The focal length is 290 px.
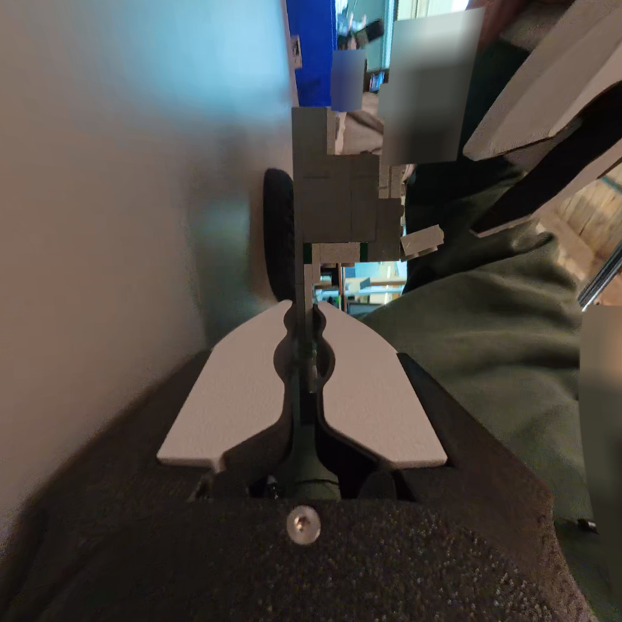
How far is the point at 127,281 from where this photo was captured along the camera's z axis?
95 millimetres

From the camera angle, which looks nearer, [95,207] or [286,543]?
[286,543]

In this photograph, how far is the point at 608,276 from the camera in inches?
101.02

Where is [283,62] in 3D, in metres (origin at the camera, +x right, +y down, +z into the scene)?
(-0.035, -0.317, 0.393)

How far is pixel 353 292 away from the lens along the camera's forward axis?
3.887 meters

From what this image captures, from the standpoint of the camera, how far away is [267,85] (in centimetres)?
29.7

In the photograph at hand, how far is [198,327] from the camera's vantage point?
13.7 centimetres

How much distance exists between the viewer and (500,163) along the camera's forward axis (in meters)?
0.318

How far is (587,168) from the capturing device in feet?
0.404

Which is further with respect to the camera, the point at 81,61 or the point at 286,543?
the point at 81,61

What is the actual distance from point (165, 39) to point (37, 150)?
0.092m

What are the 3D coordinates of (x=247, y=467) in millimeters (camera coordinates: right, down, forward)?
(-15, 37, 65)

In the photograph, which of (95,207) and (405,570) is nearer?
(405,570)

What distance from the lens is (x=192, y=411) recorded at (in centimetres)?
7.2

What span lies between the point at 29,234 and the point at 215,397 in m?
0.056

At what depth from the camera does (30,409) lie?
63 mm

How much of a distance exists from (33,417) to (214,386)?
0.128ft

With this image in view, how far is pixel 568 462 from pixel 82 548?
281 millimetres

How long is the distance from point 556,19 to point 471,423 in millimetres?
123

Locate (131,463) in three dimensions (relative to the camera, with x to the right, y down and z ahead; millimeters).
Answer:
(-38, 33, 59)

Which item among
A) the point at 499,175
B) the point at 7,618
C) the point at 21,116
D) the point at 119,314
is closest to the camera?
the point at 7,618

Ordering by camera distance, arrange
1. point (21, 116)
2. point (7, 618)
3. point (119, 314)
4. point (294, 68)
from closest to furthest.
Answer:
1. point (7, 618)
2. point (21, 116)
3. point (119, 314)
4. point (294, 68)

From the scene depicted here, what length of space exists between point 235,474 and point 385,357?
5.6 centimetres
